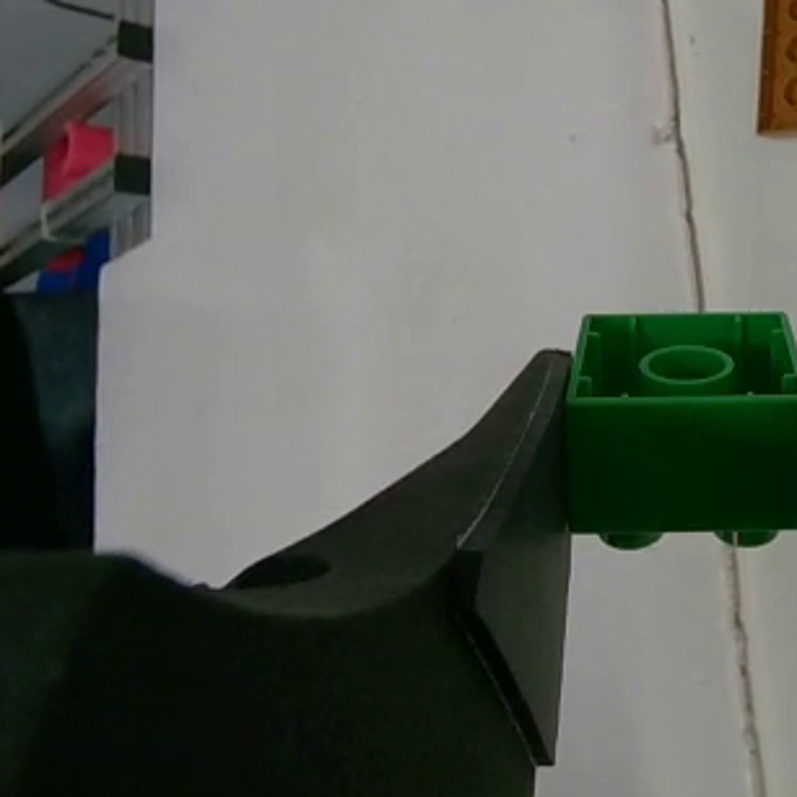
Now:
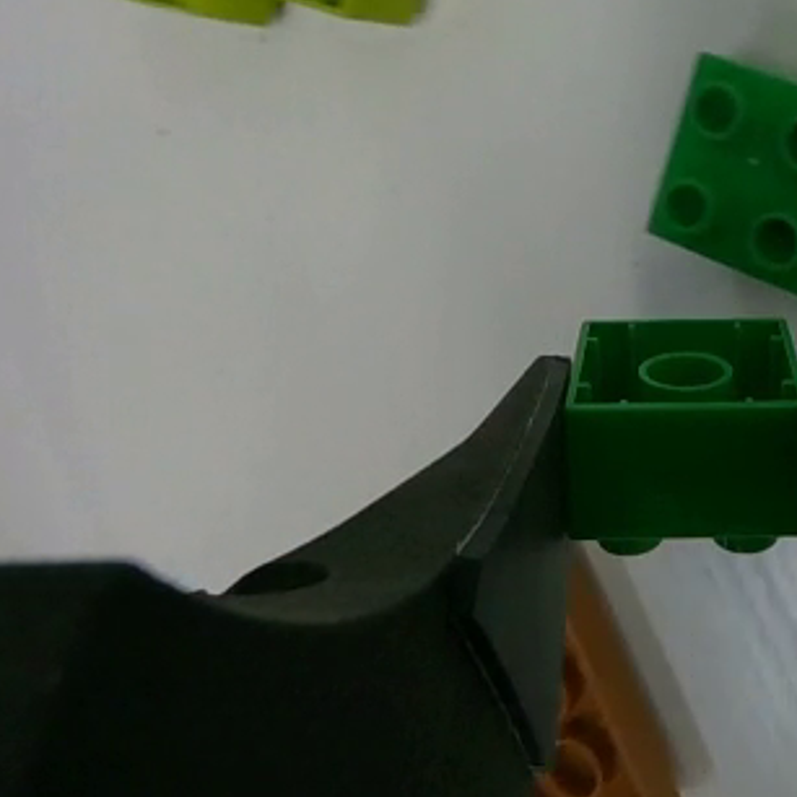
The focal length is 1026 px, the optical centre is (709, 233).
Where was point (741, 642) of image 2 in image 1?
out of view
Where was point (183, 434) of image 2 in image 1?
out of view
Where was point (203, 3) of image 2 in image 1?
out of view
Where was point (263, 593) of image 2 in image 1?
on the gripper
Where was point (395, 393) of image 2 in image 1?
out of view
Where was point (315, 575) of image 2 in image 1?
on the gripper
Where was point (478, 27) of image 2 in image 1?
out of view
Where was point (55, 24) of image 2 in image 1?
out of view
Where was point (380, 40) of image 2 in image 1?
out of view
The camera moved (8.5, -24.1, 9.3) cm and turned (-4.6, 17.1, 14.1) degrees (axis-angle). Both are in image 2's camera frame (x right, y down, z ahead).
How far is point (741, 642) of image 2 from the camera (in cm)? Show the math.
In image 1: out of view, so can't triangulate
Estimated depth ≈ 19.1 cm
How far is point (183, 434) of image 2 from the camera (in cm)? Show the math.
In image 1: out of view, so can't triangulate
Estimated depth ≈ 24.5 cm
